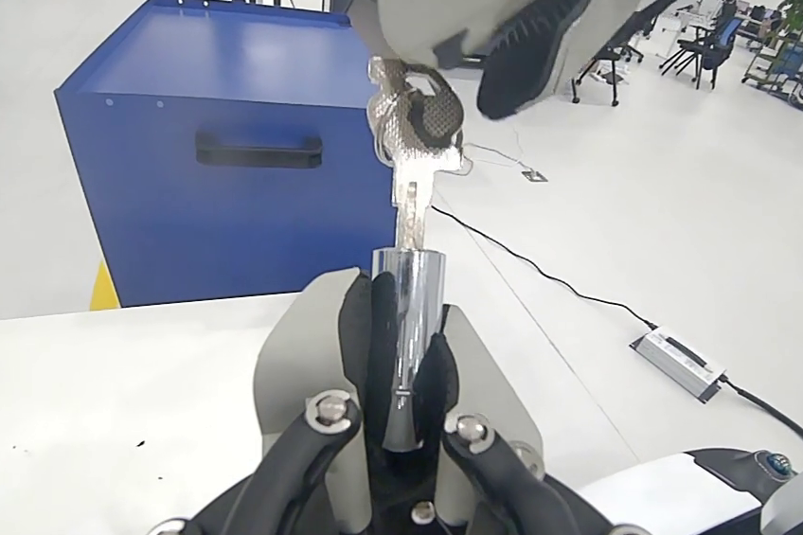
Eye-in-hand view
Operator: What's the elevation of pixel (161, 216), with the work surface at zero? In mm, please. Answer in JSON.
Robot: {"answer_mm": 83}
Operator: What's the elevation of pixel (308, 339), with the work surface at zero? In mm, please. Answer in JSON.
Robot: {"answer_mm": 311}
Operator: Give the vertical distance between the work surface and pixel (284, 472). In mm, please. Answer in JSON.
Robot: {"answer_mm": 309}
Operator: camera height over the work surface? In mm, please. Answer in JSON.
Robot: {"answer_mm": 380}
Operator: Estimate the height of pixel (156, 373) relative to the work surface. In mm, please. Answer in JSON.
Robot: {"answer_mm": 0}
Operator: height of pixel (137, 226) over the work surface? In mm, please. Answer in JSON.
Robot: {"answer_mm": 69}
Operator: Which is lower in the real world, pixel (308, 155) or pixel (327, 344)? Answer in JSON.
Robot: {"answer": "pixel (308, 155)"}
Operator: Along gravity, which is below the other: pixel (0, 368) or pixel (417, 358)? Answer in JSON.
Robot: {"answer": "pixel (0, 368)"}
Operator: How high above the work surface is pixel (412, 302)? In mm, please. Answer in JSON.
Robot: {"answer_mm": 313}
